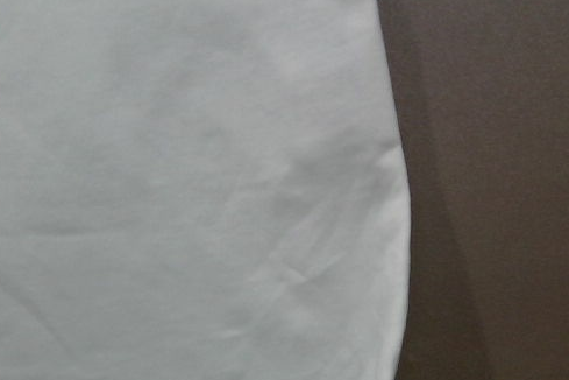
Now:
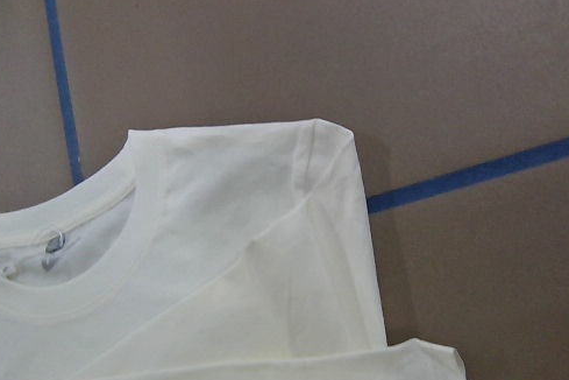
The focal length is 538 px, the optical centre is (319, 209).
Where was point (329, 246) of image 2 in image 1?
out of view
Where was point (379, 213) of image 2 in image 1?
out of view
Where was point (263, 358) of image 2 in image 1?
out of view
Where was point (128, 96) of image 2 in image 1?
out of view
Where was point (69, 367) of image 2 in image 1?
out of view
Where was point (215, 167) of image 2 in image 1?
out of view
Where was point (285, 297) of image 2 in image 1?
out of view
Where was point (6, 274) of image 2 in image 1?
out of view
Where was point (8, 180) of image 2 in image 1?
out of view
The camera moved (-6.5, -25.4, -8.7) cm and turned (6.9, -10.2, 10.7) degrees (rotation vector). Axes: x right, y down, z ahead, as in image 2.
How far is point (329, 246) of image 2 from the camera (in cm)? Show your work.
Match in image 1: out of view, so can't triangulate
Depth ≈ 30.8 cm
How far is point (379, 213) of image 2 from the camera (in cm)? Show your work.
Match in image 1: out of view, so can't triangulate
Depth ≈ 31.2 cm
